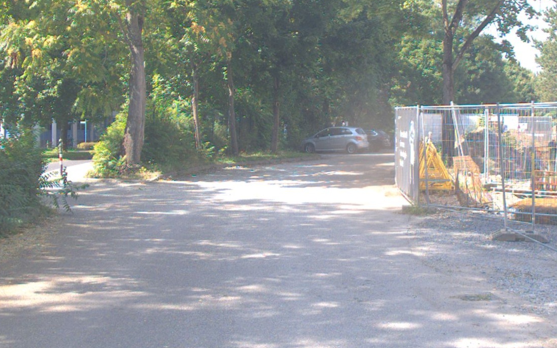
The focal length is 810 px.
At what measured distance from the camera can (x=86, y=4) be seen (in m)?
21.6

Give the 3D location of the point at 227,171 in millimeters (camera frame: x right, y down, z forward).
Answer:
(-1670, -64, 26685)

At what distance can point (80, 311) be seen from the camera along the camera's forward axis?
7.07m

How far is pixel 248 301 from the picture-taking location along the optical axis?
7753mm

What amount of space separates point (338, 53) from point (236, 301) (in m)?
28.7

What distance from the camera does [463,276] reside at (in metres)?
9.42

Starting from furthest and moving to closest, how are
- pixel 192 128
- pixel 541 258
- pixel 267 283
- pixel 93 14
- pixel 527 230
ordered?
pixel 192 128, pixel 93 14, pixel 527 230, pixel 541 258, pixel 267 283

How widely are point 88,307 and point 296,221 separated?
7.06 metres

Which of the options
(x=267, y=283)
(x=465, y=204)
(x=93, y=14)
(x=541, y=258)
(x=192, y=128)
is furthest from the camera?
(x=192, y=128)

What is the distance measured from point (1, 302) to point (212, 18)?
16.3 m

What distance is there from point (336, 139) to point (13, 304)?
42860mm

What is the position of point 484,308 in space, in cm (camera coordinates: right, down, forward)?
(192, 119, 763)

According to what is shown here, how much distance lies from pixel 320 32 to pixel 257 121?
38.2 ft

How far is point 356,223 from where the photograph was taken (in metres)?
14.0

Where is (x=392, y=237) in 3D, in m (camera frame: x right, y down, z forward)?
(1.72, 0.91, 12.31)

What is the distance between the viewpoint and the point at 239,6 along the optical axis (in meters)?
26.5

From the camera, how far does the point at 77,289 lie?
8.07m

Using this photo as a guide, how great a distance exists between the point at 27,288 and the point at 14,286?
7.3 inches

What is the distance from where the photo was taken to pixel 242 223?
1371 cm

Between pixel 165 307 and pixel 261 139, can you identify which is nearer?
pixel 165 307

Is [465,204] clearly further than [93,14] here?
No

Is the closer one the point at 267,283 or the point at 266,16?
the point at 267,283

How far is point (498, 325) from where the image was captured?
23.0 ft
